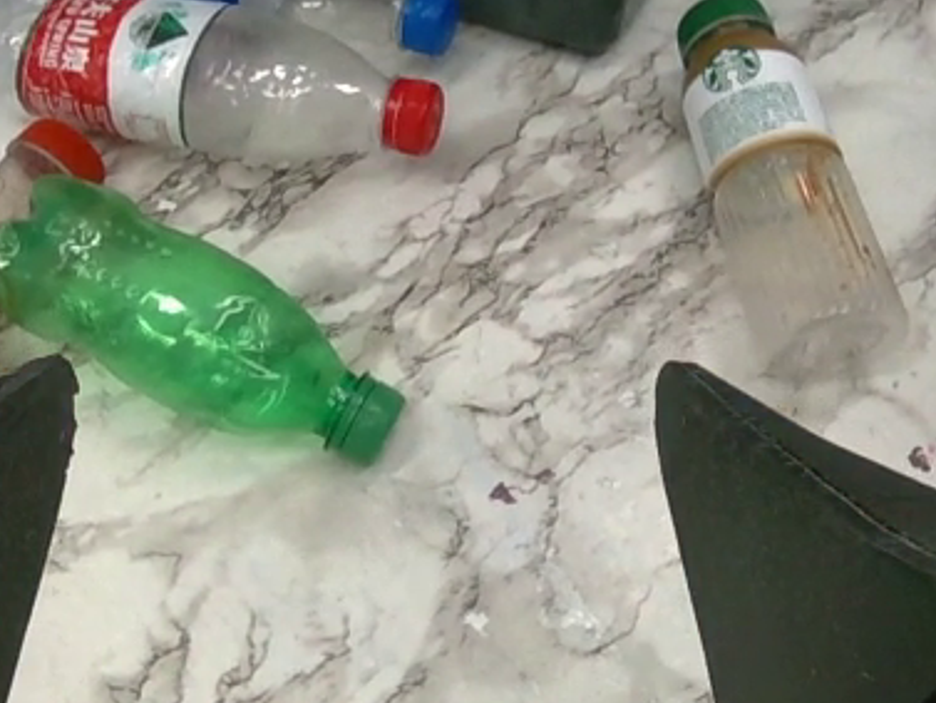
<question>If the gripper were lined up over the marble but meant to reach the green bottle at x=177, y=316, which way should it shift in the image, left or right?</question>
<answer>left</answer>
<question>To hide the green bottle at x=177, y=316, which half of the photo should you cover, the left or right?</question>
<answer>left</answer>
